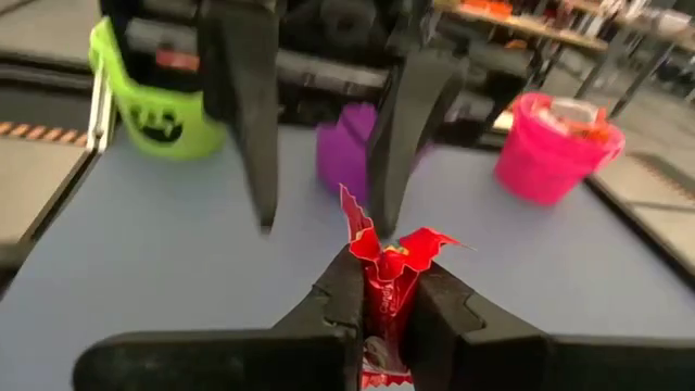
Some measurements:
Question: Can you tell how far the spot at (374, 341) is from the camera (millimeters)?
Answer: 89 mm

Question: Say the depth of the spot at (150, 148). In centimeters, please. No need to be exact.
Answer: 39 cm

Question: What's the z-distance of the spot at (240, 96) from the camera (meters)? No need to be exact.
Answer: 0.12 m

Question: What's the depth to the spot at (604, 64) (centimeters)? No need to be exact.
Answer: 300 cm

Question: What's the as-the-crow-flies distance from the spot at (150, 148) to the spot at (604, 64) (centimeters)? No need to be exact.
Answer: 372 cm

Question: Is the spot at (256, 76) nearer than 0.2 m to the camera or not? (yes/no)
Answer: yes

